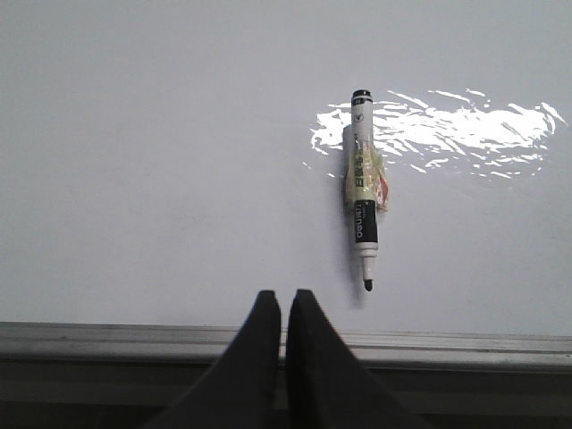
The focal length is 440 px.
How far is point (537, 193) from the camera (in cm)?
31.5
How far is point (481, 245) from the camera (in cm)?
30.1
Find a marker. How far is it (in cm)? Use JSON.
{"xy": [362, 103], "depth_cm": 30.2}
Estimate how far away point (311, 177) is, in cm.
31.6
